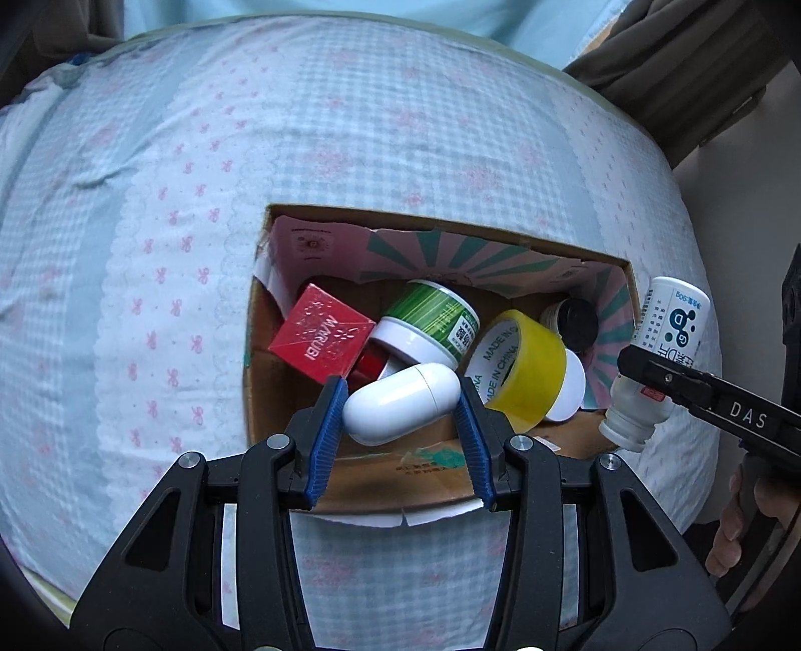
Lengthwise, the white capsule case located at (407, 401) comes in at around 4.2 cm.
Seen from the camera, the yellow tape roll lies at a depth of 18.6 cm.
Comparing how far the cardboard box located at (374, 252) and the white capsule case located at (407, 401) are from the camera, the nearer is the white capsule case.
The distance from the yellow tape roll located at (518, 362) to the cardboard box located at (374, 252) is 12.1 cm.
